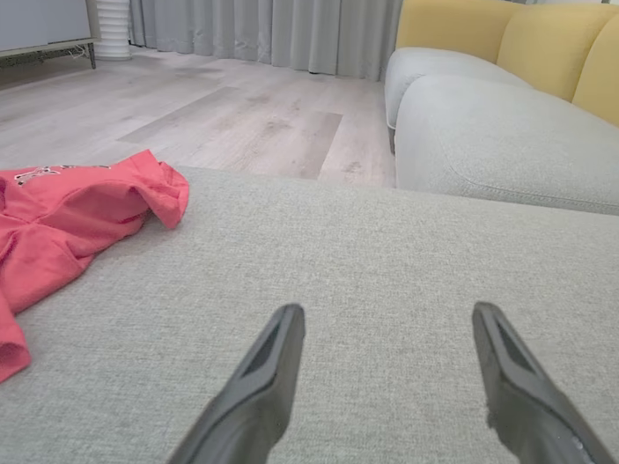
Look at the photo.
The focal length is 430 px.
distance from camera to the spot at <140, 409>:
0.183 m.
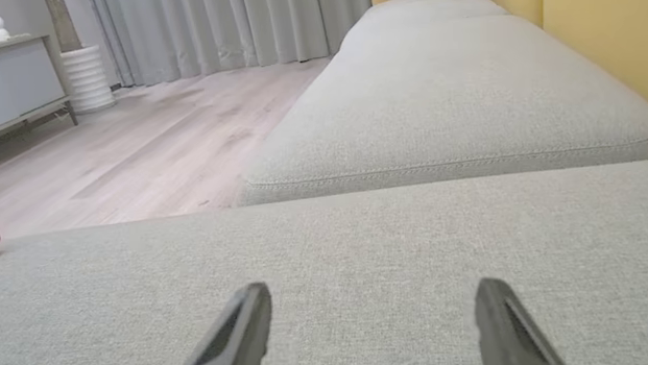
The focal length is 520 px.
distance from camera to the spot at <578, 104>:
0.623 m.
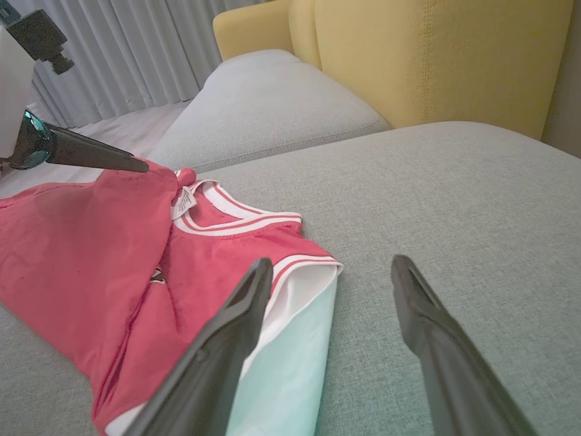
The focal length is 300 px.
distance from camera to the spot at <180, 60>:
3.346 m.
